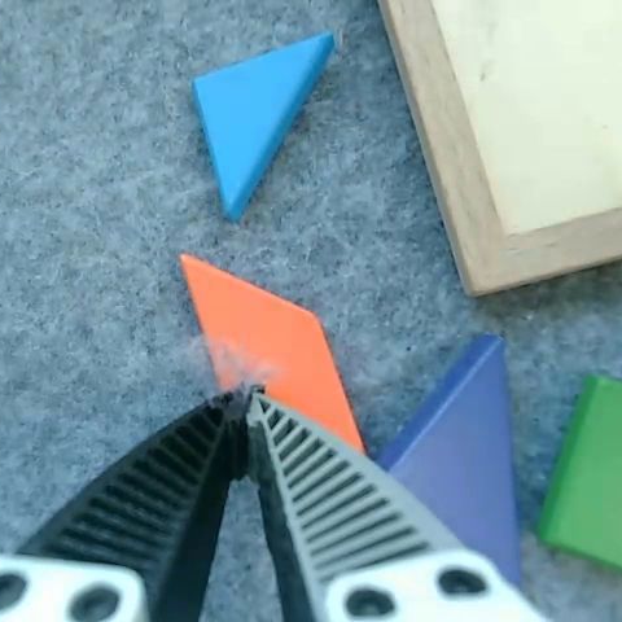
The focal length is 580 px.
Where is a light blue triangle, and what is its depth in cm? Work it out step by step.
Pixel: (249, 100)
Edge pixels: (196, 79), (287, 130)
Size in pixels = √((287 − 196)² + (130 − 79)²) = 104 px
Physical size ≈ 2.5 cm
Distance = focal length × physical size / size in pixels = 580 × 2.5 / 104 = 13.9 cm
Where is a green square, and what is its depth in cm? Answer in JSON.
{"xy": [614, 506], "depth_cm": 11.3}
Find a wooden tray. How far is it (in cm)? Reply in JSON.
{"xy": [548, 103], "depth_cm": 13.0}
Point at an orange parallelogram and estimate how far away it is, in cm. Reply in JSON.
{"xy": [261, 336], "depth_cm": 12.8}
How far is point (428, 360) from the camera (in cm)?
13.1
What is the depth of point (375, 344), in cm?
13.3
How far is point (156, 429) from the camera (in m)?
0.14
